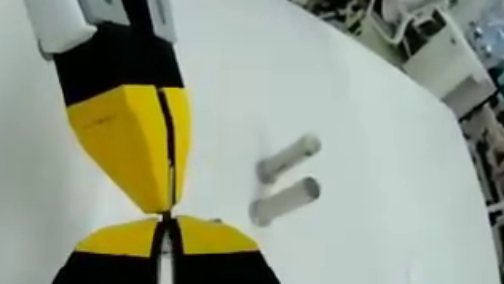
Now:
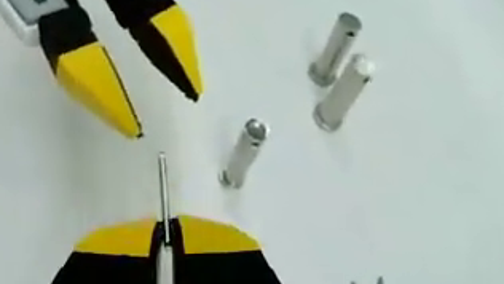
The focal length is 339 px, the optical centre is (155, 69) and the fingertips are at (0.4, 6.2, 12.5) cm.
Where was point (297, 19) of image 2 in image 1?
[258, 109]
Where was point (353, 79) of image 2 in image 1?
[299, 198]
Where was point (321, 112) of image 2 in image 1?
[258, 208]
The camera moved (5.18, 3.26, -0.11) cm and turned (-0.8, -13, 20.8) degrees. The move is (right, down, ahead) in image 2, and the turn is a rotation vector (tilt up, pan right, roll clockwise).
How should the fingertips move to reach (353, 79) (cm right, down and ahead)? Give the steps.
In image 1: (299, 198)
Lens distortion: large, but it mostly cancels out here
With the camera's turn undone = (299, 198) rotated by (0.8, 13, -20.8) degrees = (443, 129)
Shift in x = 443 − 353 = 90 px
Pixels from centre = 443 − 155 = 288 px
Depth = (focal length × move right − pixels from centre × move ahead) ÷ shift = (339 × 5.18 − 288 × (-0.11)) ÷ 90 = (1756.02 − (-31.68)) ÷ 90 = 1787.7 ÷ 90 = 19.9 cm
Right of the camera ≈ 13.2 cm
Down from the camera ≈ 0.7 cm
Offset = (right, down, depth) − fingertips = (13.2, 0.7, 19.9) − (0.4, 6.2, 12.5) = (12.8, -5.5, 7.4) cm
Is that point where the fingertips would close? no
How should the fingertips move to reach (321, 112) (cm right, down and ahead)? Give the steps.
In image 1: (258, 208)
Lens distortion: large, but it mostly cancels out here
With the camera's turn undone = (258, 208) rotated by (0.8, 13, -20.8) degrees = (397, 153)
Shift in x = 397 − 321 = 76 px
Pixels from centre = 397 − 155 = 242 px
Depth = (focal length × move right − pixels from centre × move ahead) ÷ shift = (339 × 5.18 − 242 × (-0.11)) ÷ 76 = (1756.02 − (-26.62)) ÷ 76 = 1782.64 ÷ 76 = 23.5 cm
Right of the camera ≈ 12.5 cm
Down from the camera ≈ 3.3 cm
Offset = (right, down, depth) − fingertips = (12.5, 3.3, 23.5) − (0.4, 6.2, 12.5) = (12.1, -2.9, 11.0) cm
Is that point where the fingertips would close? no
